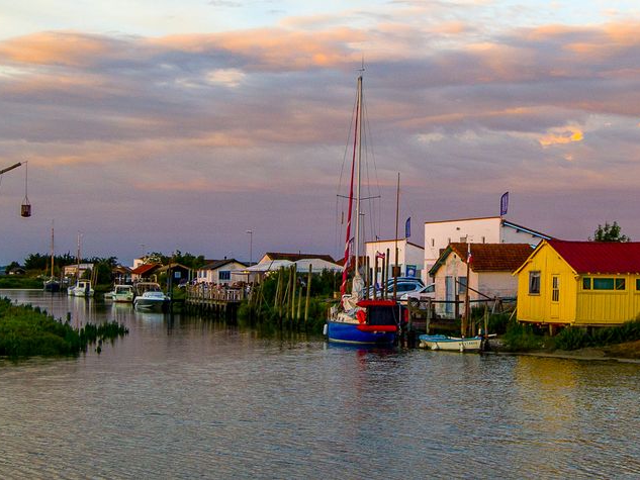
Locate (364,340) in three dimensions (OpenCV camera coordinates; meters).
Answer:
(2.07, 4.64, 46.13)

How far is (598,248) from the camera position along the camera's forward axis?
133 feet

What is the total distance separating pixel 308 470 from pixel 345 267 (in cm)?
3063

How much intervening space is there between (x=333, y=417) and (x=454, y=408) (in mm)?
3366

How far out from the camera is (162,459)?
20636 millimetres

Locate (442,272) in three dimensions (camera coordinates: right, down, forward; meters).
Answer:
(6.58, 1.75, 53.22)

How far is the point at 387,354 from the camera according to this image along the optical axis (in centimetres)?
4210

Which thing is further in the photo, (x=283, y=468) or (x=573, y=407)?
(x=573, y=407)

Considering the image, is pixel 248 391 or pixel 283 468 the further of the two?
pixel 248 391

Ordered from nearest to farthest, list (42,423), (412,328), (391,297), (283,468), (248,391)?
(283,468) → (42,423) → (248,391) → (412,328) → (391,297)

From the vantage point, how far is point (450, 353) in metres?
41.2

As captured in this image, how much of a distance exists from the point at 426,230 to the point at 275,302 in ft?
40.9

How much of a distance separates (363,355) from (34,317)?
51.8 feet

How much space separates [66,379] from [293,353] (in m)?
13.3

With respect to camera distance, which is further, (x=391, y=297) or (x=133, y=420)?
(x=391, y=297)

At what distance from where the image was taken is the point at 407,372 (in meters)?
35.0

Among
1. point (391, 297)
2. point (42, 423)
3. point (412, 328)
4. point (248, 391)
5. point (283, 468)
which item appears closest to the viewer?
point (283, 468)

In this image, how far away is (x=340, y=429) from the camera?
23.8 meters

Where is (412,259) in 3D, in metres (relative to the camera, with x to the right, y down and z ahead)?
(7.17, 1.51, 77.37)

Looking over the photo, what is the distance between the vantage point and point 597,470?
62.0 ft

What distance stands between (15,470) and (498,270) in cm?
3360

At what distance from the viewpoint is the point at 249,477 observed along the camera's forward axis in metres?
19.0

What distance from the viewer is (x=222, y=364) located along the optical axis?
39.3m
